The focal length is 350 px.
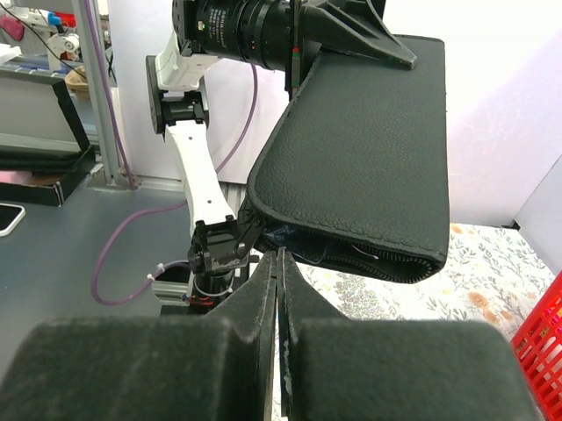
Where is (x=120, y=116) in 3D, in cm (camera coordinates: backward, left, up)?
(-71.1, 33.3, 20.4)

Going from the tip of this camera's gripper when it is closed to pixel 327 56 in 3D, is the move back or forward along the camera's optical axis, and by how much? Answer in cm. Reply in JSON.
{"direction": "forward", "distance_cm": 8.7}

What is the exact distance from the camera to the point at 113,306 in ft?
1.779

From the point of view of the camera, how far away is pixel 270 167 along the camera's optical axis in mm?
159

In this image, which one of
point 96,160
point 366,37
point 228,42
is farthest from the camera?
point 96,160

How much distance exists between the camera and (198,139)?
0.559m

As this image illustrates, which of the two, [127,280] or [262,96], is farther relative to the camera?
[262,96]

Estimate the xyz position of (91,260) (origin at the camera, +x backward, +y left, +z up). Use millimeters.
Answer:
(-602, 333, -82)

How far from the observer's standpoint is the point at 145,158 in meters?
0.784

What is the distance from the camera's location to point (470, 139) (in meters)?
0.781

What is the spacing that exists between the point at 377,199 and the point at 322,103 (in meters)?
0.076

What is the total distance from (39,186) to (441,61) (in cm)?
71.2

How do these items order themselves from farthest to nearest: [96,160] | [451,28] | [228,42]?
[96,160]
[451,28]
[228,42]

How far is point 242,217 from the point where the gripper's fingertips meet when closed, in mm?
30

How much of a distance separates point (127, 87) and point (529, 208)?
3.321 ft

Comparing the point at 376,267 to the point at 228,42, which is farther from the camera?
the point at 228,42

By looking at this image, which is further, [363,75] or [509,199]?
[509,199]

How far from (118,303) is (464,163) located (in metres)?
0.796

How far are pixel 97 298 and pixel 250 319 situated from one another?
0.560 metres

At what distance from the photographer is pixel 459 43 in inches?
25.49

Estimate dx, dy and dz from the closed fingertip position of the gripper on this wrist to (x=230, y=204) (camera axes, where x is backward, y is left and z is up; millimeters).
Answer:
(-634, 114, 41)

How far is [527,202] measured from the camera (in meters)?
0.906

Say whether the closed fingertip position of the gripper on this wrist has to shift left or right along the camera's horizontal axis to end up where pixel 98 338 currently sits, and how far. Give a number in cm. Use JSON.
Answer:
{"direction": "left", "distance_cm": 1.6}

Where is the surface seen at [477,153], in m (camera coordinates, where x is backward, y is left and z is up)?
(-0.806, -0.462, 0.143)

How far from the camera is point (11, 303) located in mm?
516

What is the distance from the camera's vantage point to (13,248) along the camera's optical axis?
593 mm

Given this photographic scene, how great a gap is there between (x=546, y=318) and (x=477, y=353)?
632mm
